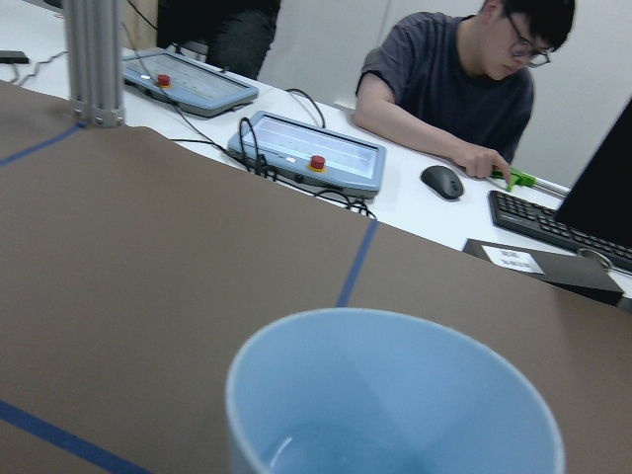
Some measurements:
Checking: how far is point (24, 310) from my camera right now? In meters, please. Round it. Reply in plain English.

In this image, the depth of point (24, 310) is roughly 0.35 metres.

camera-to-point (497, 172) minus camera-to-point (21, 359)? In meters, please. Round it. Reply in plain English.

The depth of point (497, 172) exceeds that of point (21, 359) by 0.78 metres.

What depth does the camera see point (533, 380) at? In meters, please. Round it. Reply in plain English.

Point (533, 380) appears at a camera distance of 0.42 metres.

